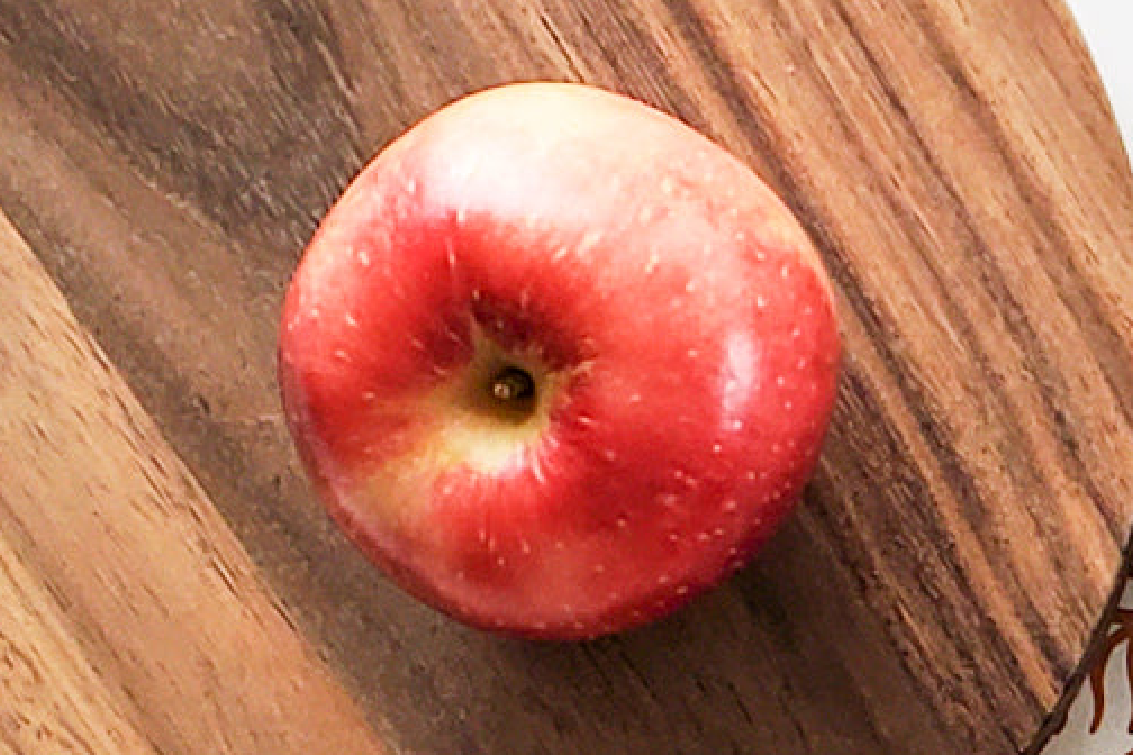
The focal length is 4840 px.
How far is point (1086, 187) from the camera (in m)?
0.70
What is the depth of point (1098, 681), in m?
0.71
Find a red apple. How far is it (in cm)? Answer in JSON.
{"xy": [558, 362], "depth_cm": 67.0}
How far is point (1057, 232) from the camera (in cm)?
70.4
